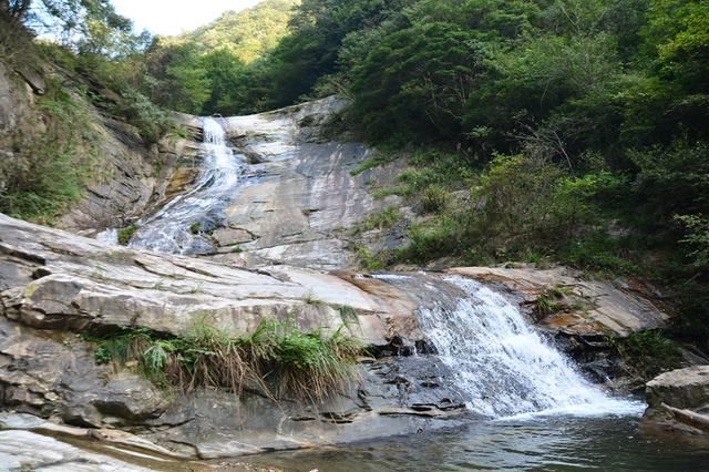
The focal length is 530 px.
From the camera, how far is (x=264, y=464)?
4.79m

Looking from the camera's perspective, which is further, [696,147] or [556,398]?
[696,147]

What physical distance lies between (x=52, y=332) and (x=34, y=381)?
600 millimetres

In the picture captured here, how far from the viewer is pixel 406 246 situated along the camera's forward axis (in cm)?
1528

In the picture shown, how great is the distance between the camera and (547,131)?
16562 millimetres

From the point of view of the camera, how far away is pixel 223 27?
228 ft

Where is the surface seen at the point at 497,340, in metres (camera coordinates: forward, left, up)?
(8.95, -2.40, -1.75)

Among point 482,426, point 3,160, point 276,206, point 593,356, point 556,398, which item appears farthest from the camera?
point 276,206

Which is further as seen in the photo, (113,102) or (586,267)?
(113,102)

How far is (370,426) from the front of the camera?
6.10 m

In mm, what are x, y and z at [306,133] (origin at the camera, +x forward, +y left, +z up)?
(25562, 2307, 4906)

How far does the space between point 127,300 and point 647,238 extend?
1117 centimetres

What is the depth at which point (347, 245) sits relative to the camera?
16062 millimetres

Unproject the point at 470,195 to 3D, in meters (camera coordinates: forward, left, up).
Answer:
(15.37, -3.33, 1.16)

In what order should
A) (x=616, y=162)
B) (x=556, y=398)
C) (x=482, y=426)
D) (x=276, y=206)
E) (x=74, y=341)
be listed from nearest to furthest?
(x=74, y=341), (x=482, y=426), (x=556, y=398), (x=616, y=162), (x=276, y=206)

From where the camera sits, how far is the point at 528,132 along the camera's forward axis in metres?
18.3

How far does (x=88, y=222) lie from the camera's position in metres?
14.6

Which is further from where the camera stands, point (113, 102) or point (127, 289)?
point (113, 102)

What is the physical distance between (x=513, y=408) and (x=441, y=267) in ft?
23.3

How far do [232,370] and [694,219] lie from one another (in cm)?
851

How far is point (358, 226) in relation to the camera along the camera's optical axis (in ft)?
55.9

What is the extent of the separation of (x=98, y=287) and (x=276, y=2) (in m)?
78.6

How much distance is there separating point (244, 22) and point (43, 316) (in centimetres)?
6956
